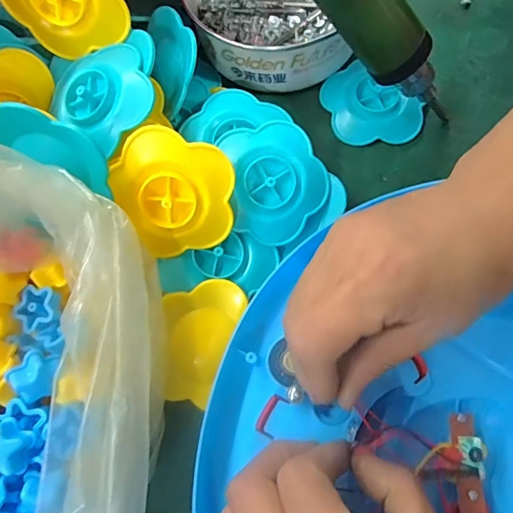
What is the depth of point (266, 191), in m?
0.286
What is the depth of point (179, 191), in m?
0.262
